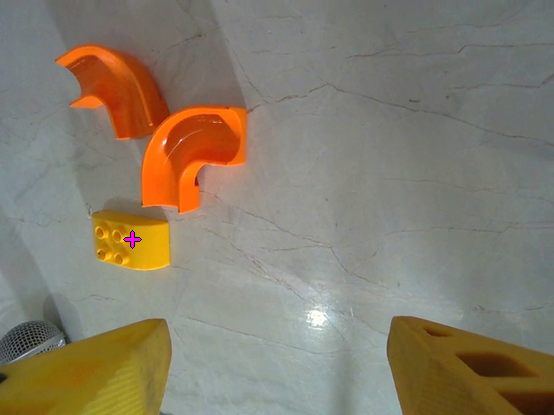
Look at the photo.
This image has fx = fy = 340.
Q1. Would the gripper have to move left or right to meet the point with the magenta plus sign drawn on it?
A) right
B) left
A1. B

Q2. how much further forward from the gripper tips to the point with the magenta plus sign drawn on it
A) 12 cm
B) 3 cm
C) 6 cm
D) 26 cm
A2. A

